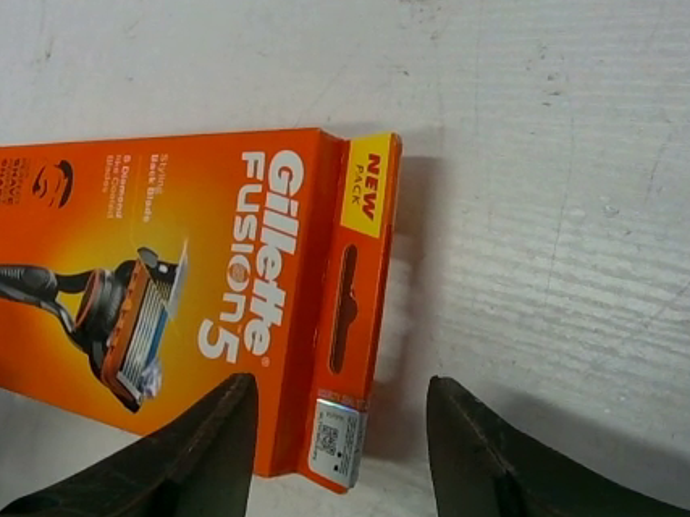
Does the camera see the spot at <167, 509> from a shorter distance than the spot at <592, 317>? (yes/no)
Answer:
Yes.
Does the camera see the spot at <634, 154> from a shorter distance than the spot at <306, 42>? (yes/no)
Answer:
Yes.
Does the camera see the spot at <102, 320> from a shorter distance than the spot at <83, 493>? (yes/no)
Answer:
No.
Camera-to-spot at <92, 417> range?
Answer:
Approximately 21.5 cm.
